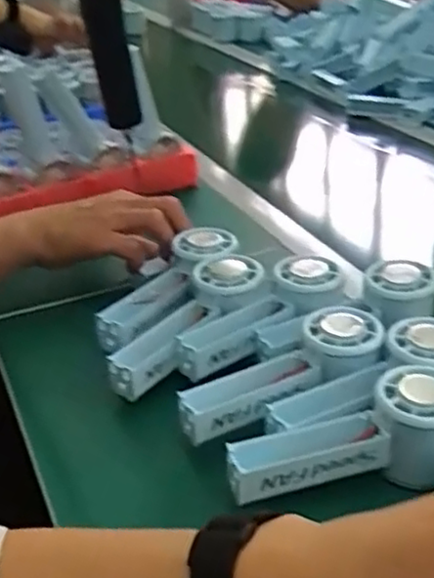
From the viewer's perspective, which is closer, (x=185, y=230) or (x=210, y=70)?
(x=185, y=230)

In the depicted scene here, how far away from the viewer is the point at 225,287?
1.781ft

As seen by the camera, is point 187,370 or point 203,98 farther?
point 203,98

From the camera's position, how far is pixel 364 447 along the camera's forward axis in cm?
40.8

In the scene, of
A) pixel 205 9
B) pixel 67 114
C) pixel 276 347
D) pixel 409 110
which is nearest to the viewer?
pixel 276 347

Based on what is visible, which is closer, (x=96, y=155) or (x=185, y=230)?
(x=185, y=230)

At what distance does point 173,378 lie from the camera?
51.6 cm

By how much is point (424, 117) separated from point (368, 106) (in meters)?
0.091

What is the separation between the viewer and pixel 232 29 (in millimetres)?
1599

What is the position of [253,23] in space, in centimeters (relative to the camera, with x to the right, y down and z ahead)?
(8.3, -59.1, 157.0)

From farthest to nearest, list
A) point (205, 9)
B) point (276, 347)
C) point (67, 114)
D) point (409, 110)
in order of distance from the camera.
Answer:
point (205, 9) → point (409, 110) → point (67, 114) → point (276, 347)

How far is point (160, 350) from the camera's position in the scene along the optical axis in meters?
0.503

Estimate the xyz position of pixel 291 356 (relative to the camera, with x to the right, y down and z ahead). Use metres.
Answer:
(0.053, 0.048, 0.483)

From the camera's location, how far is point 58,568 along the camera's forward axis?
335mm

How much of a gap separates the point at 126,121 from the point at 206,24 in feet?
3.590

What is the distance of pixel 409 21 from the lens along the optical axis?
1.264 meters

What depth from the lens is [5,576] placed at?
0.339 m

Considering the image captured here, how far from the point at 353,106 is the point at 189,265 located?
0.630m

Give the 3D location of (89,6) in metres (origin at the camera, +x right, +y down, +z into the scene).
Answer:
(-0.107, -0.238, 0.603)

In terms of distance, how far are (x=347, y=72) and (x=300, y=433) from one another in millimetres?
942

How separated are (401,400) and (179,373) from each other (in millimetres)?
176

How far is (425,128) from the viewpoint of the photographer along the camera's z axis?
1.026m

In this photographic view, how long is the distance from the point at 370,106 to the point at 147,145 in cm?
42.2
